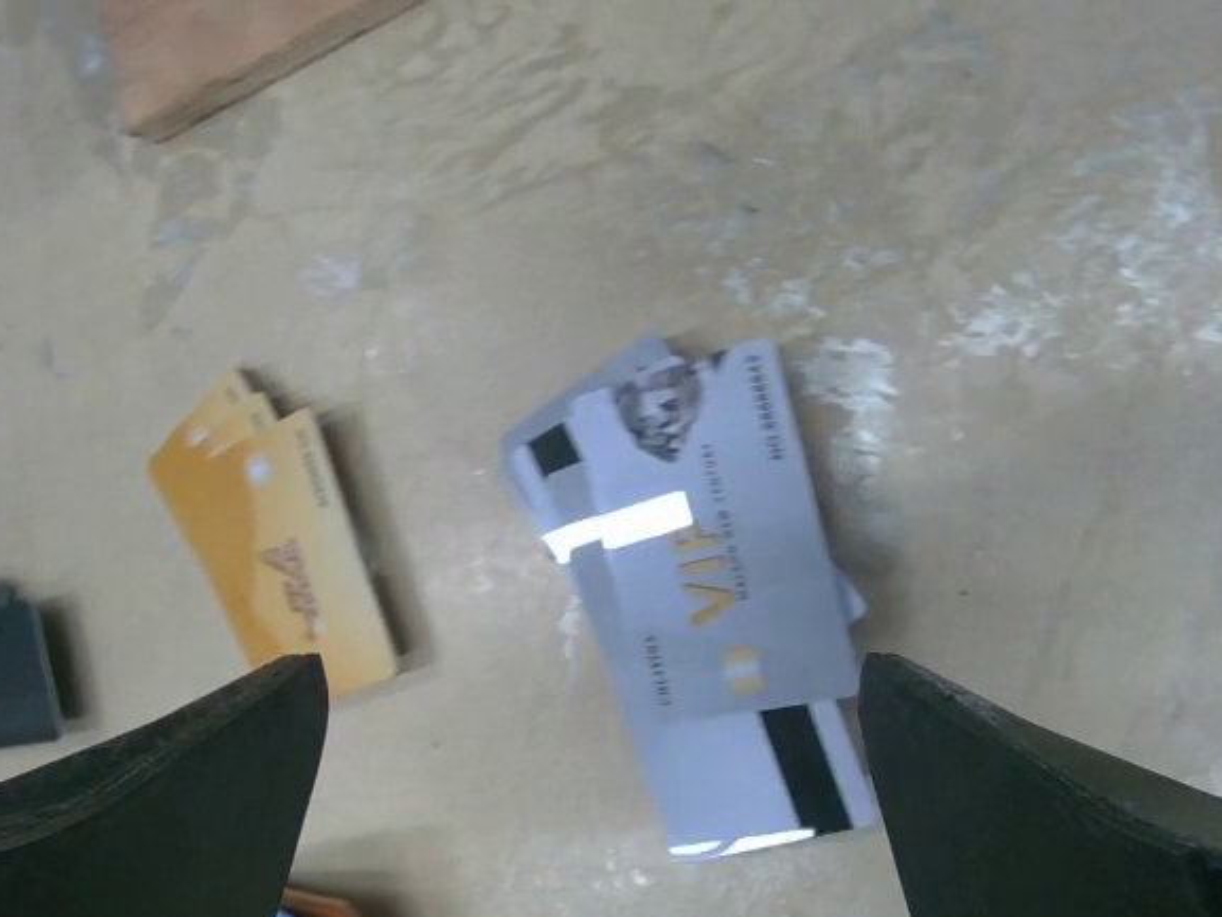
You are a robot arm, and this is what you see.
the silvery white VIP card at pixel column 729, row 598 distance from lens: 0.223 m
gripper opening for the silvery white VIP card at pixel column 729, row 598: 0.054 m
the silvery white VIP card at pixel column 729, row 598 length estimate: 0.087 m
